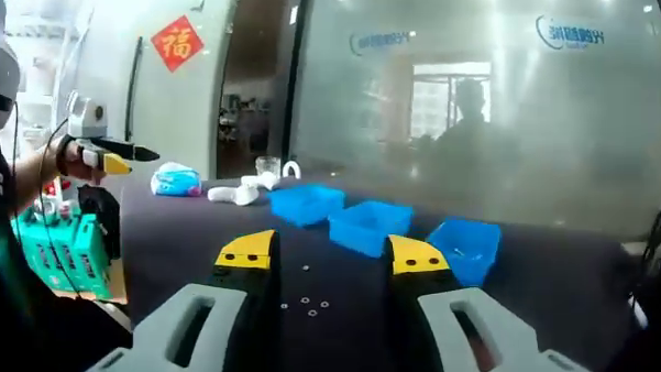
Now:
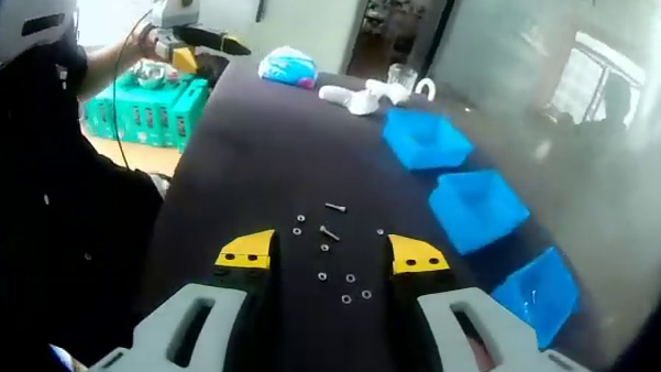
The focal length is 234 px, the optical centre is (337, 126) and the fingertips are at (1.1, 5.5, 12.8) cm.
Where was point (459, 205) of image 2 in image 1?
[358, 230]
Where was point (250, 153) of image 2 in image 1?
[178, 255]
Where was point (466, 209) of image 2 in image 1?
[366, 230]
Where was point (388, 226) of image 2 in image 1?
[310, 263]
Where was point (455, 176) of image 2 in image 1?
[342, 213]
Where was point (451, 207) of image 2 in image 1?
[351, 234]
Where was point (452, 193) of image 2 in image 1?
[347, 225]
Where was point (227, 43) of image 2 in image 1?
[138, 151]
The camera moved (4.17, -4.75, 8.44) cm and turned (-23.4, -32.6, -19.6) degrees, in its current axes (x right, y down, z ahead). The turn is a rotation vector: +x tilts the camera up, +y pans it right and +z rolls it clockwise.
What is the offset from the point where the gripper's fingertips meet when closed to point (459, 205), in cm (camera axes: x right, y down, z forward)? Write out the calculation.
In image 1: (358, 230)
Lens distortion: too large to triangulate
Estimated depth ≈ 26.9 cm
Right of the camera ≈ 16.2 cm
Down from the camera ≈ 10.5 cm
From the fingertips = (right, down, depth) - fingertips = (16.2, 10.5, 26.9) - (1.1, 5.5, 12.8) = (15.1, 5.0, 14.1) cm
Between the fingers? no
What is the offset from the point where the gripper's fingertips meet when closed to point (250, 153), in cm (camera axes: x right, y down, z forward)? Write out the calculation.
In image 1: (178, 255)
Lens distortion: too large to triangulate
Estimated depth ≈ 32.2 cm
Right of the camera ≈ -12.7 cm
Down from the camera ≈ 3.9 cm
From the fingertips = (right, down, depth) - fingertips = (-12.7, 3.9, 32.2) - (1.1, 5.5, 12.8) = (-13.8, -1.6, 19.4) cm
Between the fingers? no
